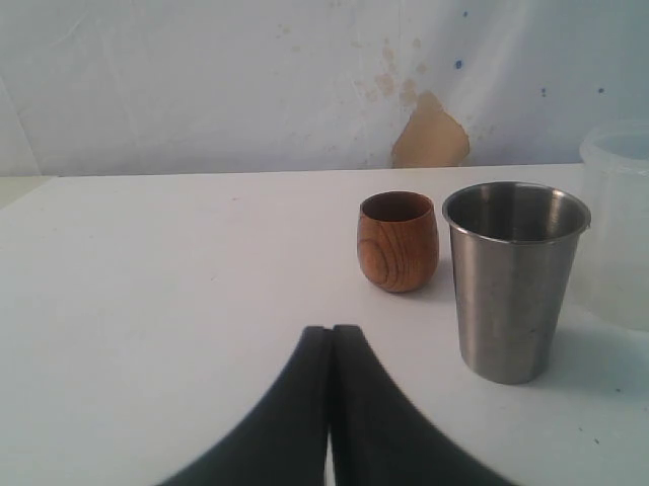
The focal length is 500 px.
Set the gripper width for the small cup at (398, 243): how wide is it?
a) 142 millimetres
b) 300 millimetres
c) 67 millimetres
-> c
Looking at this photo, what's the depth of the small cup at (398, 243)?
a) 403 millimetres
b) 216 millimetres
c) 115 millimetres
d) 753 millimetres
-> a
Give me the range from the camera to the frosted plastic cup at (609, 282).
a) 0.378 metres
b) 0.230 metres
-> a
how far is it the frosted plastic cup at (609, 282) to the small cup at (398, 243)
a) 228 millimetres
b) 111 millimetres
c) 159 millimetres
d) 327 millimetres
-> c
